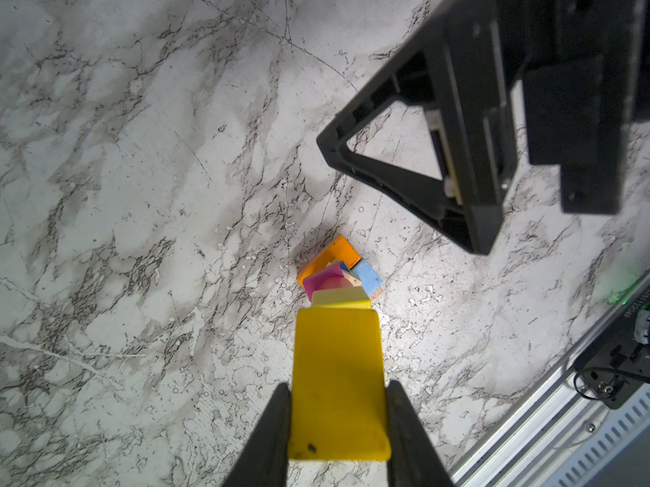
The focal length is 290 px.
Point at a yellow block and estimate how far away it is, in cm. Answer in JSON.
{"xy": [339, 410], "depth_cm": 8.5}
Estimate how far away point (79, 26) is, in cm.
26.2
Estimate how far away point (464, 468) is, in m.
0.333
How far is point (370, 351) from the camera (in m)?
0.095
